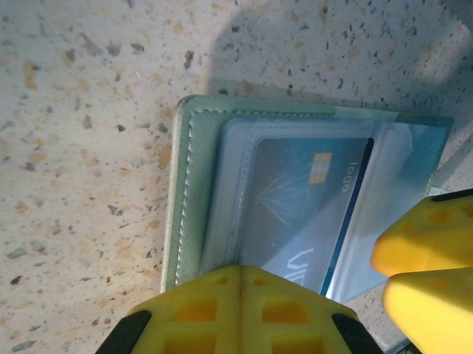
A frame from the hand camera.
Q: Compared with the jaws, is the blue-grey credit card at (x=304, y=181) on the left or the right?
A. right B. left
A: A
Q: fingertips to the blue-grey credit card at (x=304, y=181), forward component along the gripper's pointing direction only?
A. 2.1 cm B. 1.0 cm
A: A
